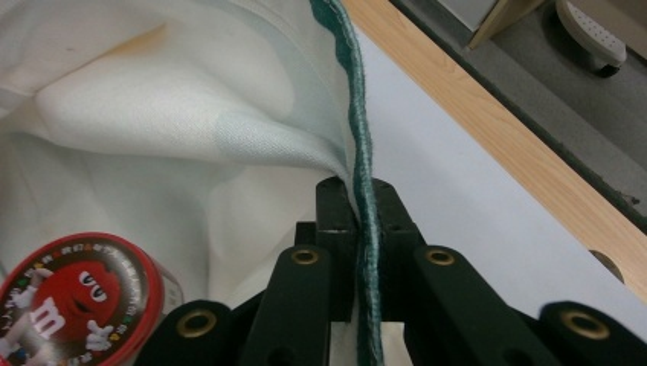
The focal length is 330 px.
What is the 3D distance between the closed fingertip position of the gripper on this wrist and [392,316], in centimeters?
4.2

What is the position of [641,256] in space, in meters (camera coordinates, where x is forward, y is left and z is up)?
(0.325, -0.314, -0.073)

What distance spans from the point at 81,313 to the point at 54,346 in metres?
0.01

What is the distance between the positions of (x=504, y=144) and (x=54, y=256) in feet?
1.27

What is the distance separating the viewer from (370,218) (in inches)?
3.32

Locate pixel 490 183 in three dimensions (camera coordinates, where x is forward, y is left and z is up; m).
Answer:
(0.306, -0.155, -0.001)

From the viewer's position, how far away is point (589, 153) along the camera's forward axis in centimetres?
115.8

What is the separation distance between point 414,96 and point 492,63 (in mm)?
1160

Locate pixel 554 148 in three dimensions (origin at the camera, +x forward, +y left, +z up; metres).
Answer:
(1.140, -0.802, 0.117)

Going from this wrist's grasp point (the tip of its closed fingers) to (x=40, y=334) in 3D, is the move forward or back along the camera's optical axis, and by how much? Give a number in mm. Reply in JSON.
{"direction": "forward", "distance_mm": 25}

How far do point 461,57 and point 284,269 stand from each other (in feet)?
4.64

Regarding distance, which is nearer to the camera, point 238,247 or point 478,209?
point 238,247

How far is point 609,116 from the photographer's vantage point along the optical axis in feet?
4.13

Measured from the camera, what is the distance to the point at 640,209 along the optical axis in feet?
3.56

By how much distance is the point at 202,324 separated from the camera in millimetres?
58

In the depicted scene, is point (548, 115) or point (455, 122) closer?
point (455, 122)

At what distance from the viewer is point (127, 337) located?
0.470ft

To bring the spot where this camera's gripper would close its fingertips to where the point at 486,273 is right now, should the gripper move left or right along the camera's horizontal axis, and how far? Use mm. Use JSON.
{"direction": "right", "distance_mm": 123}

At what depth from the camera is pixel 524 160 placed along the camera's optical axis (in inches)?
13.81

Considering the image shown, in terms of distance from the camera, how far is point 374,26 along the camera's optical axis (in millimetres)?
396

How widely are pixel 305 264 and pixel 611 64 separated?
5.741ft

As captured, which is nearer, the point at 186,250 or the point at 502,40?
the point at 186,250

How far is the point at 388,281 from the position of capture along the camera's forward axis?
0.265 feet

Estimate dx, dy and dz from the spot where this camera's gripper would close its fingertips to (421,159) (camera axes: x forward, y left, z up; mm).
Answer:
(192, -82, 28)

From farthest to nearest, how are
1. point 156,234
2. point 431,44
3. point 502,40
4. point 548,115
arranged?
1. point 502,40
2. point 548,115
3. point 431,44
4. point 156,234

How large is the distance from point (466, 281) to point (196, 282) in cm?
20.9

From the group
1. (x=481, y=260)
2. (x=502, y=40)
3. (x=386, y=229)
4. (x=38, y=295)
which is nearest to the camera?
(x=386, y=229)
